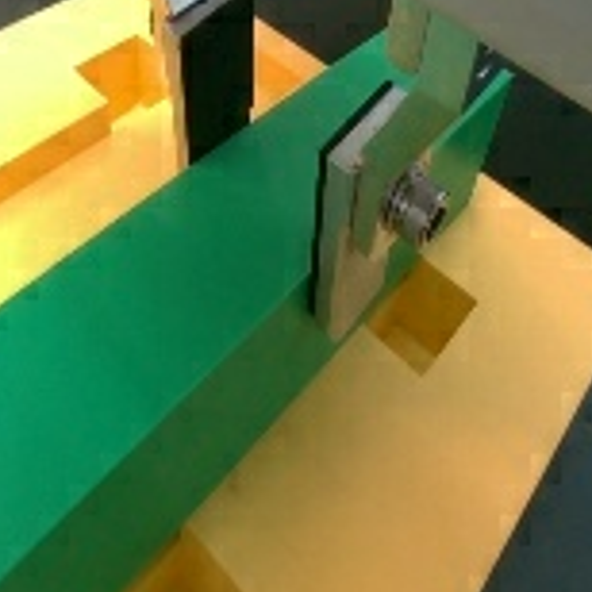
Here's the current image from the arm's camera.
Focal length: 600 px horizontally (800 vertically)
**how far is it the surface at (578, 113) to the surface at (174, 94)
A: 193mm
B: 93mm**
A

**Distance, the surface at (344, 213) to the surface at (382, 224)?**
10mm

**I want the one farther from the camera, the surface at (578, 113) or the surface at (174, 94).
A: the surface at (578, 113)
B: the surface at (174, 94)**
A

